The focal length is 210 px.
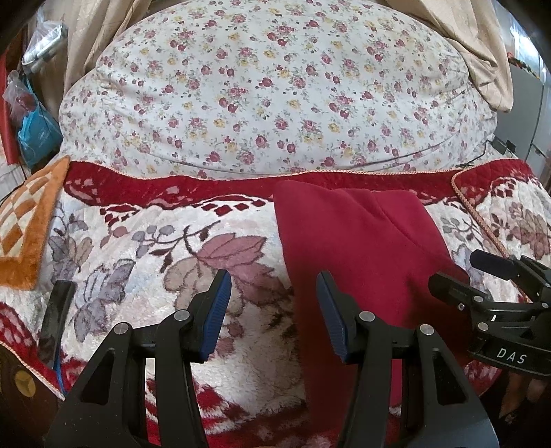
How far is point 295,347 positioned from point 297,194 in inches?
6.48

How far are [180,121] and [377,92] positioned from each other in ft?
1.634

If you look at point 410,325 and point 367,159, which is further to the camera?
point 367,159

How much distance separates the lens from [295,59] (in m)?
0.382

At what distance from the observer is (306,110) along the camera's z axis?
16.45 inches

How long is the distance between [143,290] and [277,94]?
0.452m

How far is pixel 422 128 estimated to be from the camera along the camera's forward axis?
42.2 centimetres

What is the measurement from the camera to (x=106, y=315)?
18.4 cm

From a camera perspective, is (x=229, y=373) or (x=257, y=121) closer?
(x=229, y=373)

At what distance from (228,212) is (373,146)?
1.186 ft

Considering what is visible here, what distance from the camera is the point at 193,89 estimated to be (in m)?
0.410

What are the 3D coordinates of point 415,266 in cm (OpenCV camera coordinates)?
(13.6, 3.9, 16.7)

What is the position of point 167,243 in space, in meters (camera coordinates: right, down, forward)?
(-0.153, 0.025, 0.282)

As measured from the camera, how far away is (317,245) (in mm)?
192

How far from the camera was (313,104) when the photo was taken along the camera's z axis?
0.416 metres

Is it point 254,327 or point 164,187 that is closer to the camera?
point 254,327

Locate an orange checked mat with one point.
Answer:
(24, 221)

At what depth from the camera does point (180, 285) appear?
0.745ft

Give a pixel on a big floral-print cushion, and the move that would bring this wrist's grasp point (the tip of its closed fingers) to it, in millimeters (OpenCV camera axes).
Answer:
[262, 90], offset (-23, -337, 272)
